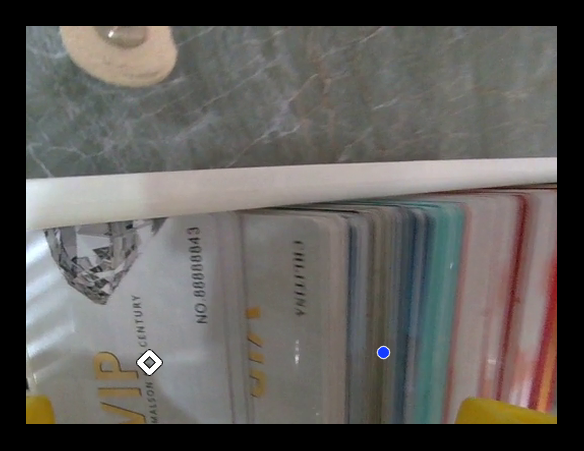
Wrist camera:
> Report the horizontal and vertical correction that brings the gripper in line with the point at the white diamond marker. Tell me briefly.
0.028 m to the left and 0.004 m up, then it's aligned.
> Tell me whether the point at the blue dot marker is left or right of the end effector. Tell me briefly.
The point at the blue dot marker? right.
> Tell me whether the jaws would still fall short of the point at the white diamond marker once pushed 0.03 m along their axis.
No
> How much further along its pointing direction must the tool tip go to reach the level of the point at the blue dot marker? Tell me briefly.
0.010 m.
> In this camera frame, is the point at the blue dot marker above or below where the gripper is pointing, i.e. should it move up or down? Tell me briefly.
Head up to aim at the point at the blue dot marker.
